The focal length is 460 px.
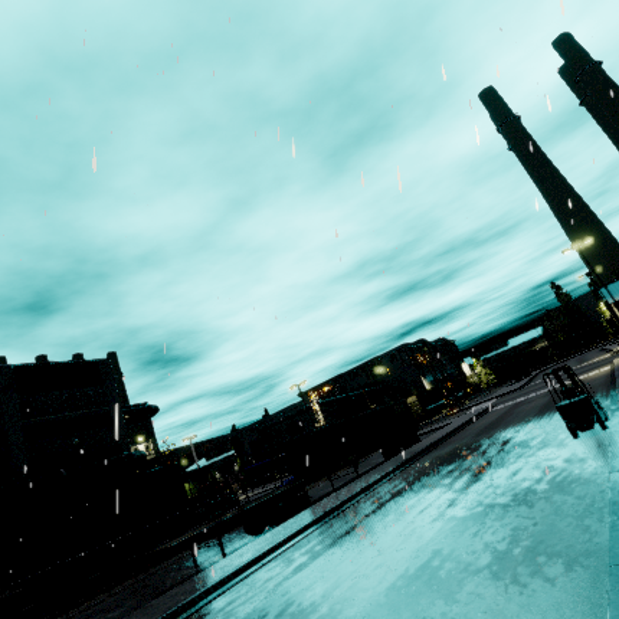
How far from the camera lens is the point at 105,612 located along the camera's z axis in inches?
746

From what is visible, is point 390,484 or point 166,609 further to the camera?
point 390,484

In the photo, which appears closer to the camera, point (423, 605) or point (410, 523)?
point (423, 605)

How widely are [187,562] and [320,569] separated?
14.1 meters

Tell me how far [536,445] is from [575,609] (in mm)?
13426

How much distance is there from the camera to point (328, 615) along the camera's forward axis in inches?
366

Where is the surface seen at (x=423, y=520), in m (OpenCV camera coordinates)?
(3.06, 5.77, 13.82)

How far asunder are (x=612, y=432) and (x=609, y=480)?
212 inches

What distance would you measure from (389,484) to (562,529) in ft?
49.5

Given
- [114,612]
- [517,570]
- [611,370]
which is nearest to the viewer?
[517,570]

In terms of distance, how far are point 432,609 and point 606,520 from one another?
3490mm

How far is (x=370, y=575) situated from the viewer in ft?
35.3

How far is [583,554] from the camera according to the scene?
7.82 metres

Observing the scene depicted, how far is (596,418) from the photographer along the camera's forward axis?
54.2 feet

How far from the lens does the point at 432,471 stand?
881 inches

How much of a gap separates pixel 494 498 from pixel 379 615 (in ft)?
19.9

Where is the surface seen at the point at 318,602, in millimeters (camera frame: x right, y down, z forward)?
(97, 6011, 10241)

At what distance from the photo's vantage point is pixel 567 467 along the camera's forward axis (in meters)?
13.6

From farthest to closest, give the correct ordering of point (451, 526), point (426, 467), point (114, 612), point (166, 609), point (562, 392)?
point (426, 467)
point (114, 612)
point (562, 392)
point (166, 609)
point (451, 526)

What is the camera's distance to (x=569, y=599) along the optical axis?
666 centimetres

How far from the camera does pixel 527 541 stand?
9227 millimetres

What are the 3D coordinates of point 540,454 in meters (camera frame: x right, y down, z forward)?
(7.56, 4.70, 16.79)

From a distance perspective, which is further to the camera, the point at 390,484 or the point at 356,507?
the point at 390,484
